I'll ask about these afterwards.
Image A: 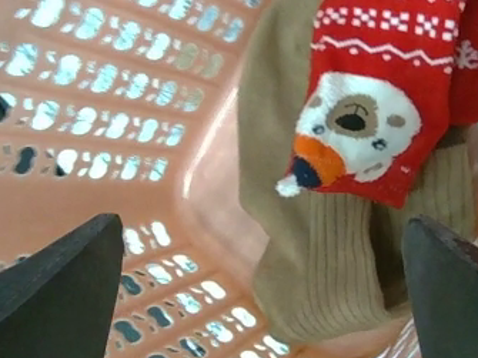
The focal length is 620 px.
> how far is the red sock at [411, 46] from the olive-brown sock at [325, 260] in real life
4.1 inches
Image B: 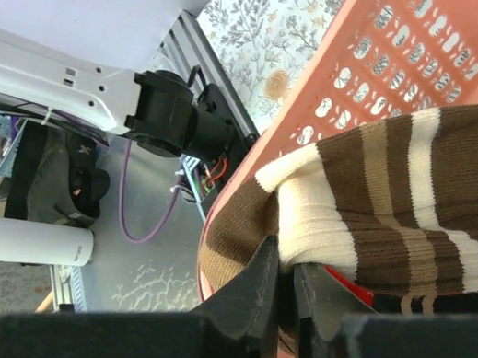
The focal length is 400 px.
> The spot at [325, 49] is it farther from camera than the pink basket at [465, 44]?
no
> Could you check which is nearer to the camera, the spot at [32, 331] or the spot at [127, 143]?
the spot at [32, 331]
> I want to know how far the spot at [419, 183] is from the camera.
5.5 inches
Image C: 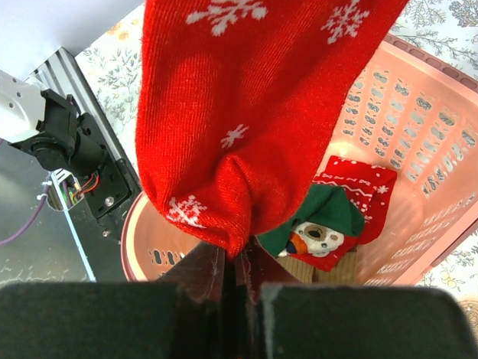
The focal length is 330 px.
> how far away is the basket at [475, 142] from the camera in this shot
10.0 inches
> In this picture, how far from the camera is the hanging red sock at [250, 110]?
4.0 inches
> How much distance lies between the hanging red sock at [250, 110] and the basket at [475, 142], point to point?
9.1 inches
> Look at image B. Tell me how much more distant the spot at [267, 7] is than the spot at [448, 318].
20.8 inches
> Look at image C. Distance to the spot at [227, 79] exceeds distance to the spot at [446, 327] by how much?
2.2 inches
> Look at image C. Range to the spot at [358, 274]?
14.6 inches
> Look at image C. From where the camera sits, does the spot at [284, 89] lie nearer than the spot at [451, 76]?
yes
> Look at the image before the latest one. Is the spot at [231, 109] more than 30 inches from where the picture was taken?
no
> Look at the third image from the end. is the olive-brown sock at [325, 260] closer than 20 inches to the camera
yes
